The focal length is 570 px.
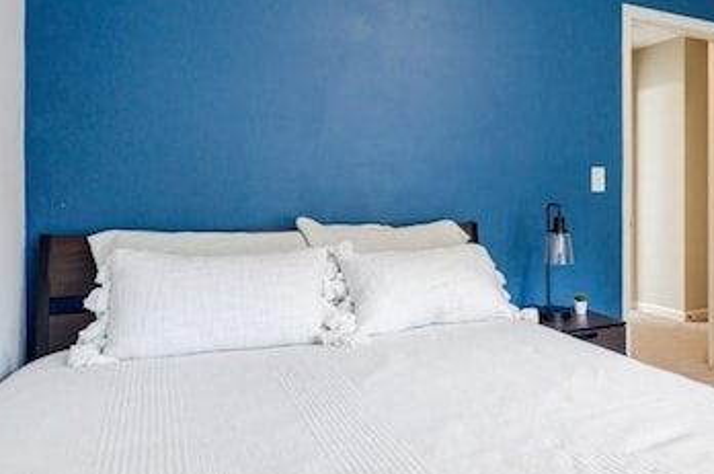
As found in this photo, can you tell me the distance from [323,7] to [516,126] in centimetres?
102

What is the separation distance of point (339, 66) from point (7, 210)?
4.01 ft

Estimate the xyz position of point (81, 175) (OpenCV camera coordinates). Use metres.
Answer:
(-0.91, -0.22, 2.19)

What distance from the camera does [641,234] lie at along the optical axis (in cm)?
492

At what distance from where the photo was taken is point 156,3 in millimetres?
2228

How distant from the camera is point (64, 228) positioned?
86.1 inches

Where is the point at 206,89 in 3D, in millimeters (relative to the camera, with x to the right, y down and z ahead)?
(-532, -557, 2282)

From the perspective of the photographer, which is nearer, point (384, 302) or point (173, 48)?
point (384, 302)

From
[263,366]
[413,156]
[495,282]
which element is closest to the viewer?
[263,366]

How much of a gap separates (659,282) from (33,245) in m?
4.55

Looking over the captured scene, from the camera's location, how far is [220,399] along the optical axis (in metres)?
1.37

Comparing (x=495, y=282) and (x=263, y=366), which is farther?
(x=495, y=282)

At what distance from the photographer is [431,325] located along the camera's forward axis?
1.92 metres

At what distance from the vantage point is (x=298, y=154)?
2383 millimetres

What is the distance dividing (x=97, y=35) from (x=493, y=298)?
165cm

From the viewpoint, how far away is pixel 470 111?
2.59m

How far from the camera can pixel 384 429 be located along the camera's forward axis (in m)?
1.12

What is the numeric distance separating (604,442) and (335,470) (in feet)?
1.52

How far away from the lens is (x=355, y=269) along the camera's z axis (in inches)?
77.7

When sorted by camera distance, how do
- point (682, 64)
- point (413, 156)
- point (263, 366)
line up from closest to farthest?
point (263, 366) < point (413, 156) < point (682, 64)

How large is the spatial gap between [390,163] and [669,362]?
7.80ft

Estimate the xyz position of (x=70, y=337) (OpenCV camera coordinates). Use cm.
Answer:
(-91, 33, 214)
